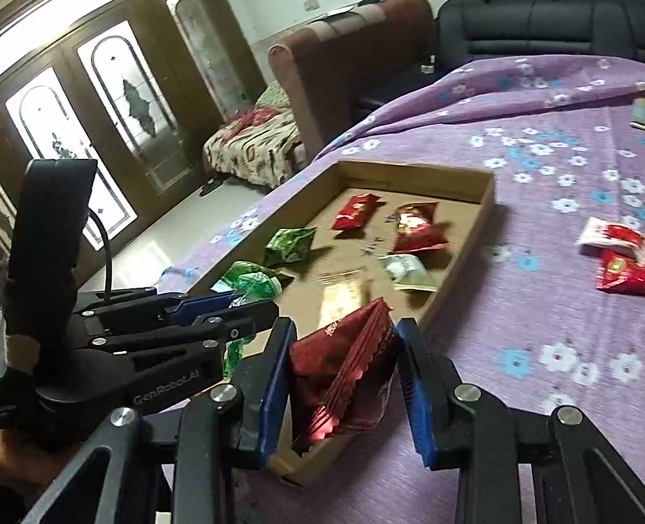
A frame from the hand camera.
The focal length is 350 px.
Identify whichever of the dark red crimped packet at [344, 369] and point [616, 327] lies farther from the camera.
Point [616, 327]
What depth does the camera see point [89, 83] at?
About 2139 mm
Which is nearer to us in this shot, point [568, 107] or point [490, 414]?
Point [490, 414]
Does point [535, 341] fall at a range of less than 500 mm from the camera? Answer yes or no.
Yes
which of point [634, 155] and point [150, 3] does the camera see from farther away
Point [150, 3]
